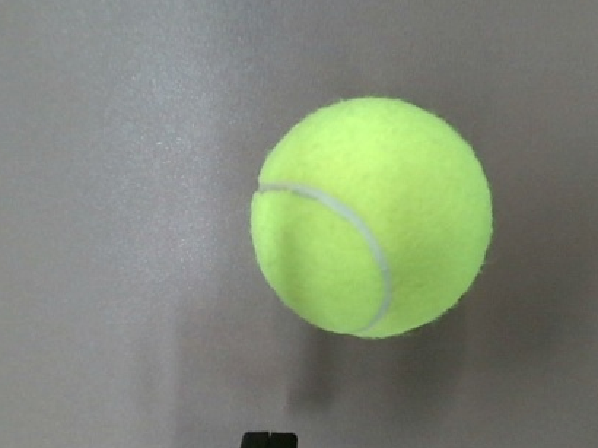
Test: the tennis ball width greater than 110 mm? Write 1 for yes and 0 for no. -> 0
